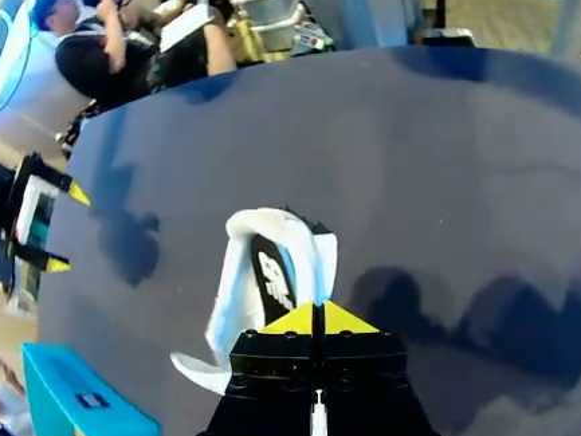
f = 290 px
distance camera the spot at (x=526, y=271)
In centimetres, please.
22.0 centimetres
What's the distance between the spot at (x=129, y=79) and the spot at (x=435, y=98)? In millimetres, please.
1291 millimetres
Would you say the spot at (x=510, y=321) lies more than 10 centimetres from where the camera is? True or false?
true
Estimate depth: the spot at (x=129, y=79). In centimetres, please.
105.0 centimetres
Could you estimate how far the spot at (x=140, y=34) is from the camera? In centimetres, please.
123.0 centimetres
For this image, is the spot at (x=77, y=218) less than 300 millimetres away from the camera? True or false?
false
